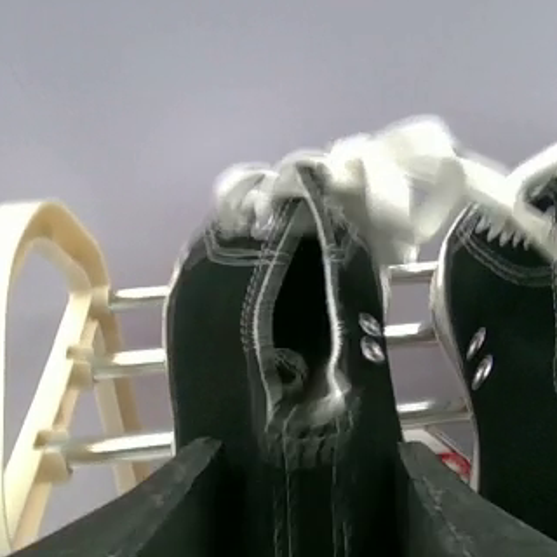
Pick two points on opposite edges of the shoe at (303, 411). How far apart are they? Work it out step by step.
Real size ≈ 5.2 cm
Endpoints: (172, 400), (397, 420)
Size in the image = sqrt((397 - 172)^2 + (420 - 400)^2) = 226 px
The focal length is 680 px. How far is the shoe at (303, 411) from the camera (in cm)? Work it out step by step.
Distance = focal length * real size / size in the image = 680 * 5.2 / 226 = 15.6 cm
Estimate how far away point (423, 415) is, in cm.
24.0
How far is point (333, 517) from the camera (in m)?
0.133
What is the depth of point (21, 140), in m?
0.290
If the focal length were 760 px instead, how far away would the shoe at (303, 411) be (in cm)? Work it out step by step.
Distance = focal length * real size / size in the image = 760 * 5.2 / 226 = 17.5 cm
